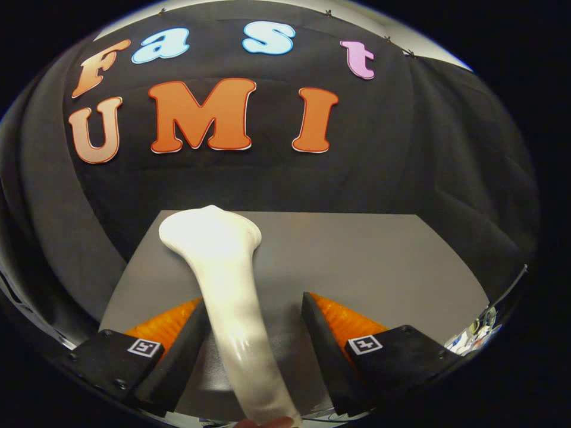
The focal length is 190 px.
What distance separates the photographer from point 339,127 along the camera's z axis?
28.56 inches

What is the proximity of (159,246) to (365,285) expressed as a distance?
0.275m

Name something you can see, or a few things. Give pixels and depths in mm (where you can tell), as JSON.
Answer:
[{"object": "white garment steamer", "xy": [229, 285]}, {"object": "grey worktop", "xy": [378, 261], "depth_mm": 261}]

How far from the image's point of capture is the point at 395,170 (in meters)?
0.923

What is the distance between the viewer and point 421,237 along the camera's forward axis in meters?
0.341

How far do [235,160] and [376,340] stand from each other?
29.07 inches

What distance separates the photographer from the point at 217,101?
539mm

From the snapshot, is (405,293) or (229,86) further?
(229,86)

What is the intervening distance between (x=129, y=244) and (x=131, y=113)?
717 millimetres

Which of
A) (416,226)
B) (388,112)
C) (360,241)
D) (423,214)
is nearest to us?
(360,241)

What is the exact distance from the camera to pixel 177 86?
45.1cm

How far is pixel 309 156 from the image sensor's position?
77.1 centimetres

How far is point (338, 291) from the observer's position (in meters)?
0.205

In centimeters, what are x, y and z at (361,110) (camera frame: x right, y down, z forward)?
(35.5, -51.9, 69.8)

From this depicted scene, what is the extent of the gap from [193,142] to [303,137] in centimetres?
41.9

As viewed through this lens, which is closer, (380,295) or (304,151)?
(380,295)

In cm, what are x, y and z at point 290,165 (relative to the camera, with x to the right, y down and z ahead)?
(2.5, -22.7, 77.6)

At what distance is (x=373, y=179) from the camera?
92.5 centimetres
